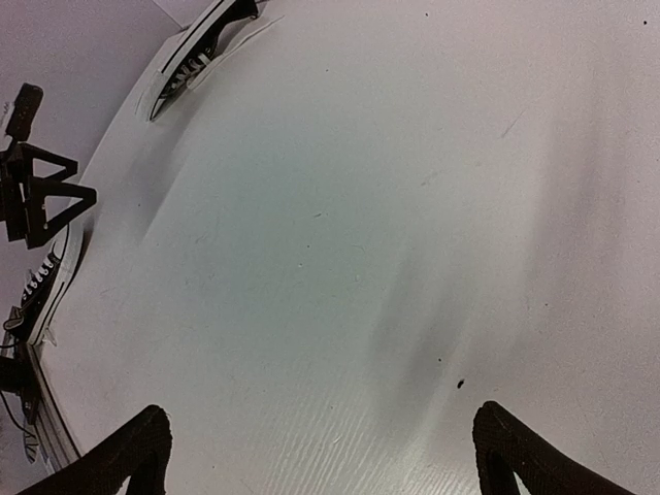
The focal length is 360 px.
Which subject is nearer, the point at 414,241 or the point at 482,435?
the point at 482,435

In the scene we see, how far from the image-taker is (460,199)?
21.1 centimetres

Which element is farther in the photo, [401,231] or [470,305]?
[401,231]

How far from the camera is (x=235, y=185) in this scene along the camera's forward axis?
1.062 feet

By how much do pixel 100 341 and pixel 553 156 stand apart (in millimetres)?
482

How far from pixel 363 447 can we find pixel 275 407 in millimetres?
68

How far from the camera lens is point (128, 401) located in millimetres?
303

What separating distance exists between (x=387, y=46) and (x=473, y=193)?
179mm

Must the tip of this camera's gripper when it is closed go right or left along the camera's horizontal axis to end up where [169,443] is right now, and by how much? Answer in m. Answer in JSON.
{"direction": "left", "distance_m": 0.050}

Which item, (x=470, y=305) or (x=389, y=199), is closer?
(x=470, y=305)

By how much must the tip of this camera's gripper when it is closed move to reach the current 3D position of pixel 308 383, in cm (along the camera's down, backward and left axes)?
(3.6, -12.5, 1.1)

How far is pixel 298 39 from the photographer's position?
1.213 feet

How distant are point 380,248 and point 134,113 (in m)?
0.564

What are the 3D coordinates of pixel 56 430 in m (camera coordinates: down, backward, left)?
(0.254, -0.353, 0.371)

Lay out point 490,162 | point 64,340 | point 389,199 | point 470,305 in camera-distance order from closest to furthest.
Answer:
1. point 470,305
2. point 490,162
3. point 389,199
4. point 64,340

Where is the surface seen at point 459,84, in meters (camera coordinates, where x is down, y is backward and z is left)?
(-0.126, -0.239, -0.105)

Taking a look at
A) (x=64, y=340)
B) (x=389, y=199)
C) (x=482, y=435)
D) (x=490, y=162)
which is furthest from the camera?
(x=64, y=340)

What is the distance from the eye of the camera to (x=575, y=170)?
17.7 centimetres

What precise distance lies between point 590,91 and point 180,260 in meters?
0.376

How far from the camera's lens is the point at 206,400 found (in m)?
0.255

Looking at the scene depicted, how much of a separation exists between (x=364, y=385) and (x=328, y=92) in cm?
25.0

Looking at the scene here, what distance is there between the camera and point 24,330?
446 mm

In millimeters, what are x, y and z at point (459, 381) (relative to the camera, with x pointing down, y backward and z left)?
(72, -175, -75)

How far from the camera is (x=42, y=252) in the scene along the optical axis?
23.48 inches

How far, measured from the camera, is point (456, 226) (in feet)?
0.679

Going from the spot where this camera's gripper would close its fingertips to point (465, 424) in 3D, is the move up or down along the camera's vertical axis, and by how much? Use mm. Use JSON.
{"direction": "down", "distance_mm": 43}

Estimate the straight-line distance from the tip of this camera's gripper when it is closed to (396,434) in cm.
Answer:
11.0
